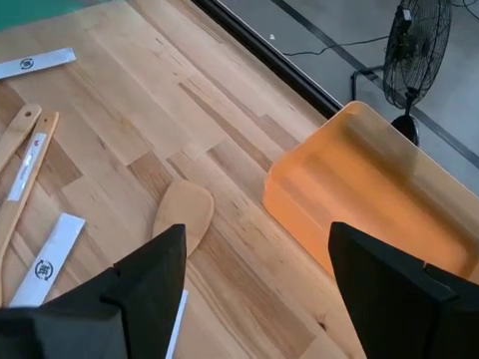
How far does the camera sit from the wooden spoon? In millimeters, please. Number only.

379

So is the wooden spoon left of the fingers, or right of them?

left

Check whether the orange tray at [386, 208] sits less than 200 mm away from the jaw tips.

Nope

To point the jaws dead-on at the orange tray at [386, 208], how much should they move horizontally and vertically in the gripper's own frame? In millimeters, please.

right: 193 / down: 132

